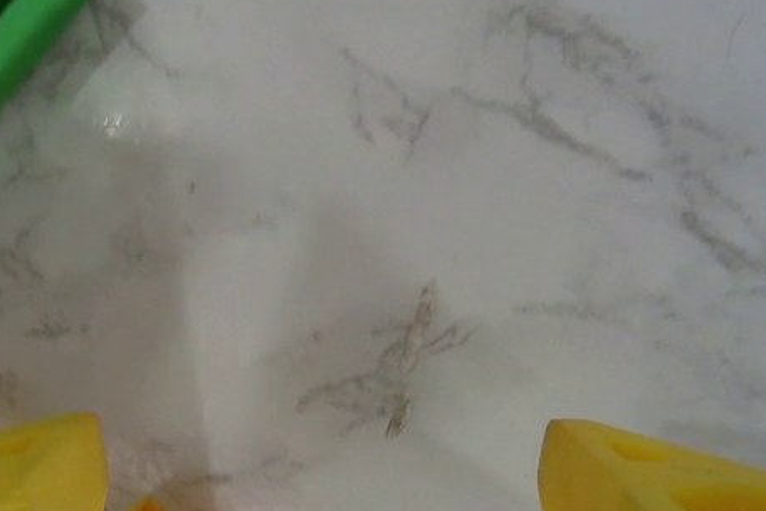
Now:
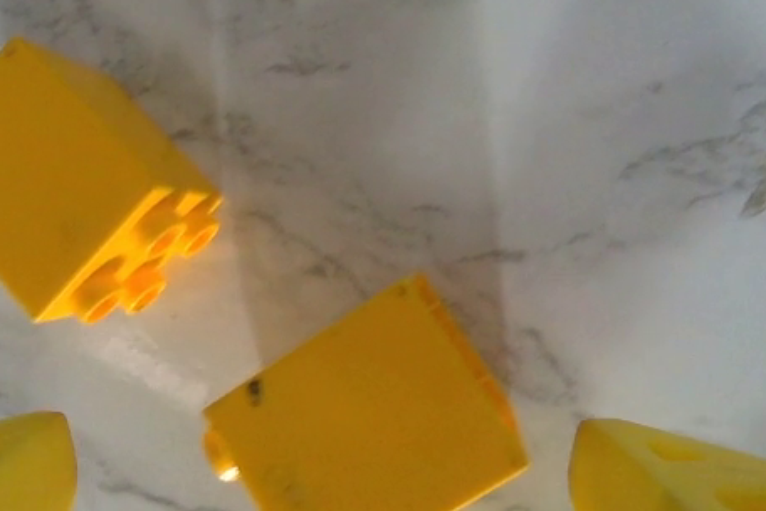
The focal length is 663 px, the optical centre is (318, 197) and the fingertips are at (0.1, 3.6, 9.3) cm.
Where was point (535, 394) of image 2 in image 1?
out of view
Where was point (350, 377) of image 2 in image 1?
out of view
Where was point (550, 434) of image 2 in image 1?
out of view
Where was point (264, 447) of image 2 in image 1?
out of view
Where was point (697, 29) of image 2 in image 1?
[343, 287]
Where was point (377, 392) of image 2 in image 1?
out of view
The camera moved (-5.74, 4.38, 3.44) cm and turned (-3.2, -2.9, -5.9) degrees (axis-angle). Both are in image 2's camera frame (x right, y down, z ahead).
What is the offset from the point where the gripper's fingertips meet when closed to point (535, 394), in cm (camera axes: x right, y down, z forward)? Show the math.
In image 1: out of view, so can't triangulate
Depth ≈ 12.1 cm
Right of the camera = (x - centre x) · depth / focal length = (535 - 318) · 12.1 / 663 = 4.0 cm
Down from the camera = (y - centre y) · depth / focal length = (394 - 197) · 12.1 / 663 = 3.6 cm
From the fingertips = (right, down, depth) - fingertips = (4.0, 3.6, 12.1) - (0.1, 3.6, 9.3) = (3.9, 0.0, 2.8) cm
Is that point where the fingertips would close? no
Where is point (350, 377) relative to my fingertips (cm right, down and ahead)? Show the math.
In image 1: out of view, so can't triangulate
Depth ≈ 10.5 cm
Right of the camera = (x - centre x) · depth / focal length = (350 - 318) · 10.5 / 663 = 0.5 cm
Down from the camera = (y - centre y) · depth / focal length = (377 - 197) · 10.5 / 663 = 2.9 cm
From the fingertips = (right, down, depth) - fingertips = (0.5, 2.9, 10.5) - (0.1, 3.6, 9.3) = (0.4, -0.7, 1.2) cm
Is that point where the fingertips would close? maybe
